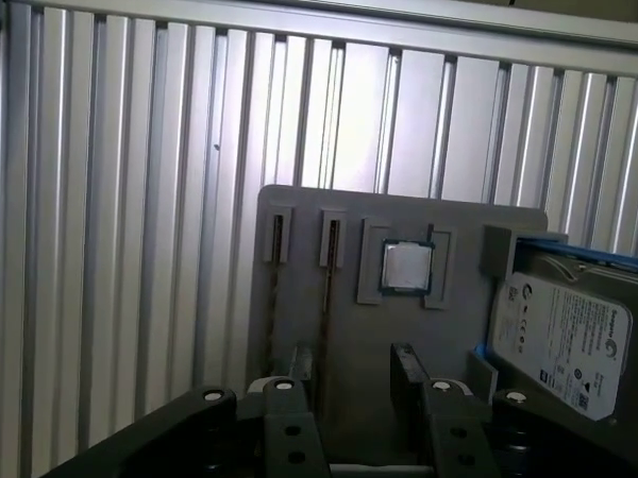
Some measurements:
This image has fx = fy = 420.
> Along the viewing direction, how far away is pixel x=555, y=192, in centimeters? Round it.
30 cm
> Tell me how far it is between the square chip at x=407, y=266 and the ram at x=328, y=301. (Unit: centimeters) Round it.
6 cm
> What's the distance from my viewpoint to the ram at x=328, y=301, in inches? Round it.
12 in
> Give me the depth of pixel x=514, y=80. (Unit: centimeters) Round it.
29 cm
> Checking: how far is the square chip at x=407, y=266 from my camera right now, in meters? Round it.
0.28 m
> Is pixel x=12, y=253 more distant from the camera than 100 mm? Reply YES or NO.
YES
